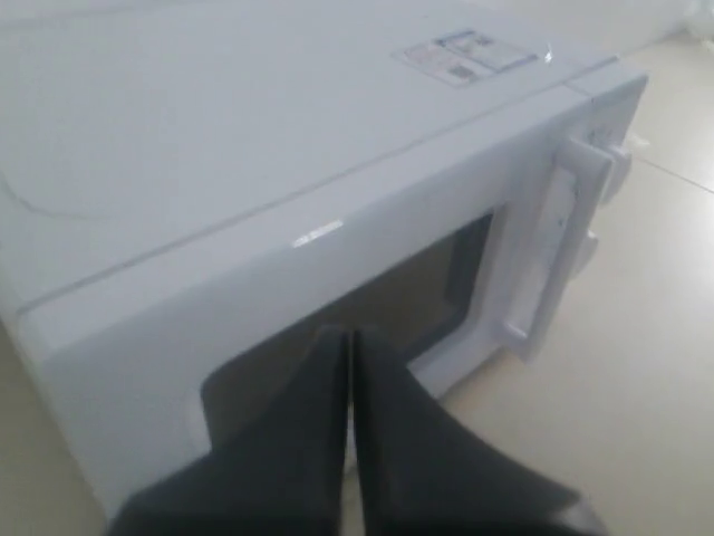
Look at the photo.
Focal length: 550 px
How far back from the lens is the surface at (21, 203)? A rough figure will do.
Answer:
Approx. 25 cm
camera to the surface at (572, 448) distance pls
A rough figure will do.
Answer:
Approx. 46 cm
distance from camera to the surface at (675, 475)? A rough figure will do.
Answer:
Approx. 44 cm
Straight-line distance, the surface at (71, 150) to the surface at (675, 475)? A rough figure will do.
Answer:
Approx. 49 cm
So is the surface at (150, 380) further from the camera than 40 cm, would you say? Yes or no?
Answer:
No
I'd like the distance from the camera to the surface at (334, 116). A rough figure will do.
Answer:
Approx. 33 cm
Depth estimate for the surface at (71, 150), please. A rough figure will do.
Answer:
Approx. 29 cm
How far away from the viewer does the surface at (359, 178) sit? A rough figure will do.
Answer:
Approx. 28 cm
